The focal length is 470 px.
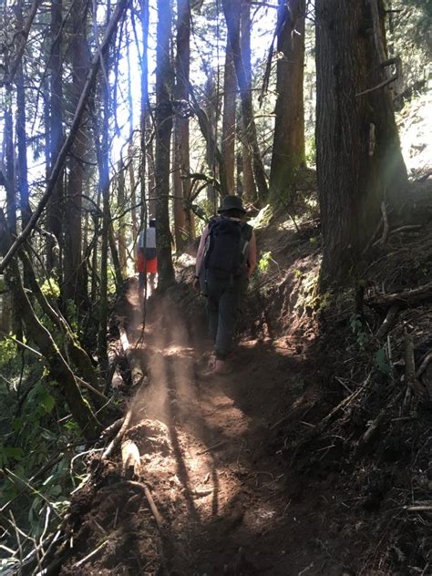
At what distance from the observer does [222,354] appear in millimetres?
5758

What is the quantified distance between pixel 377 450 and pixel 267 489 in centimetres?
88

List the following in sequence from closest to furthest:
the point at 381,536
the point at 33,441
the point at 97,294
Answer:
the point at 381,536 < the point at 33,441 < the point at 97,294

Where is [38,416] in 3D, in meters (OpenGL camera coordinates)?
(-2.08, -1.51, -5.50)

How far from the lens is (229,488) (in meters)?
3.40

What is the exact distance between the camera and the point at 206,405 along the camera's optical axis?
4973mm

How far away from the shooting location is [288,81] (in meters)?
9.66

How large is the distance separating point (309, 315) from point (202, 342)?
2583 mm

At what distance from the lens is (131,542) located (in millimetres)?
2859

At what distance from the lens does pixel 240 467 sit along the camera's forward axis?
3646 millimetres

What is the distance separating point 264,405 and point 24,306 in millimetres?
2370

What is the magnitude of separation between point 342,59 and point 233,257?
8.10 feet

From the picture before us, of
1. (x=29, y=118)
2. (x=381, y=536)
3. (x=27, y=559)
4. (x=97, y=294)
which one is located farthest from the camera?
(x=97, y=294)

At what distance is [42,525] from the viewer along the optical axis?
3.53 metres

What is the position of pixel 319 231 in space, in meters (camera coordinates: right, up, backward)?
(1.59, 0.86, -7.21)

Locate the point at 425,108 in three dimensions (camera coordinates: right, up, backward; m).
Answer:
(3.79, 3.24, -8.49)

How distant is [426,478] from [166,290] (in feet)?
27.4

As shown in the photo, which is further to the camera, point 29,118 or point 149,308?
point 149,308

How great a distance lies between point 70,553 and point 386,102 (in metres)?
5.27

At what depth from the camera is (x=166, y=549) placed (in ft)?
9.24

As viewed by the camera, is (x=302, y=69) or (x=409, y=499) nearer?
(x=409, y=499)

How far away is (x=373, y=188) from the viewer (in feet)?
16.9

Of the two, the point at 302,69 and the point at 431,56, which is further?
the point at 431,56
